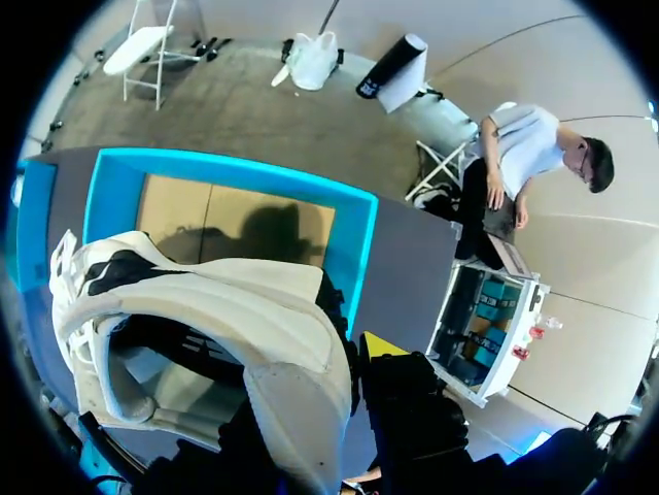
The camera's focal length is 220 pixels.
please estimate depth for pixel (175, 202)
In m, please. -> The distance between the lens and pixel (175, 202) is 0.266 m.
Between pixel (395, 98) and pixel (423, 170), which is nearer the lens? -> Looking at pixel (423, 170) and pixel (395, 98), what sits nearer the lens is pixel (395, 98).
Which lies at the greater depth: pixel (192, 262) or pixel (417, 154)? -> From the camera's viewpoint, the farther of pixel (192, 262) and pixel (417, 154) is pixel (417, 154).
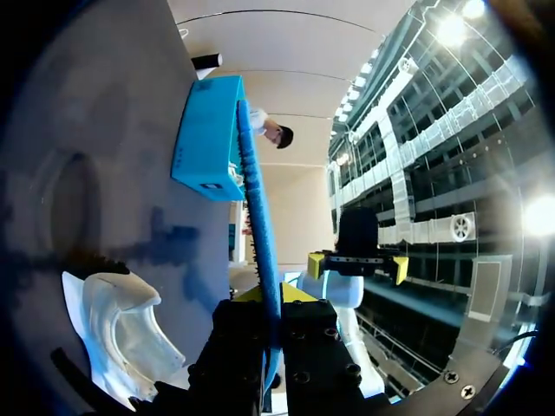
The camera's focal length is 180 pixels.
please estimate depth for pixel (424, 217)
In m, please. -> The distance between the lens and pixel (424, 217) is 3.855 m.
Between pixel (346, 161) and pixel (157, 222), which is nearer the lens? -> Looking at pixel (157, 222) and pixel (346, 161), what sits nearer the lens is pixel (157, 222).
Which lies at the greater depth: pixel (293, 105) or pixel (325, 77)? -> From the camera's viewpoint, the farther of pixel (293, 105) and pixel (325, 77) is pixel (293, 105).
